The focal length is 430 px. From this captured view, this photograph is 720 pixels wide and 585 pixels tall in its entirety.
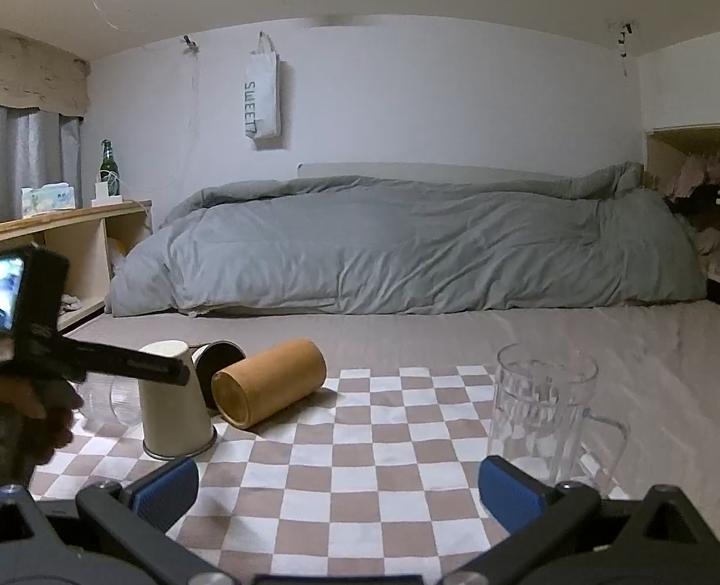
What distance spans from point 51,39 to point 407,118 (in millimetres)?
1298

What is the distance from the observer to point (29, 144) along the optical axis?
1081 mm

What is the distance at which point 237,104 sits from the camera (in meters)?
1.396

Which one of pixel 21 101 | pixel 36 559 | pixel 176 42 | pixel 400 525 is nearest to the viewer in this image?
pixel 36 559

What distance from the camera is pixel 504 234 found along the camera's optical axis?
1228mm

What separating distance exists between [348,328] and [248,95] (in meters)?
0.862

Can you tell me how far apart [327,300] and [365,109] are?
2.397 feet

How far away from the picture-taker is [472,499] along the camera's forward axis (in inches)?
12.48

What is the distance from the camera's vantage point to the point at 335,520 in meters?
0.299

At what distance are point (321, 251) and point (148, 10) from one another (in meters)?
1.004

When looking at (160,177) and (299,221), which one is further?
(160,177)

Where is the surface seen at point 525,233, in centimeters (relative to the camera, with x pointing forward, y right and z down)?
(122.9, 49.2, -18.7)

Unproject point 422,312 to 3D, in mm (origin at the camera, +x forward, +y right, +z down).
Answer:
(1117, 160, 51)

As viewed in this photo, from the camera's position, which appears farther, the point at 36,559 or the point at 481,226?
the point at 481,226

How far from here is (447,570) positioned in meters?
0.245

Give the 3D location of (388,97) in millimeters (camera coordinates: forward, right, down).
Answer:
(1409, 102, -683)

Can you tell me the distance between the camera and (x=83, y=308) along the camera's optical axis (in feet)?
3.422

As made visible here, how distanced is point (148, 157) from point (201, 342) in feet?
2.977

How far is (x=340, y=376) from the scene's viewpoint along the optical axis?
56.2 cm

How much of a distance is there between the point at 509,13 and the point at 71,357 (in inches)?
63.67

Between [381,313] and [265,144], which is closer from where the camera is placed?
[381,313]

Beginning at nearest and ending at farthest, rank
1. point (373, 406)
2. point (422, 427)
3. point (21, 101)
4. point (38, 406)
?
point (38, 406) < point (422, 427) < point (373, 406) < point (21, 101)

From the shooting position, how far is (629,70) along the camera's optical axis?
4.494 feet
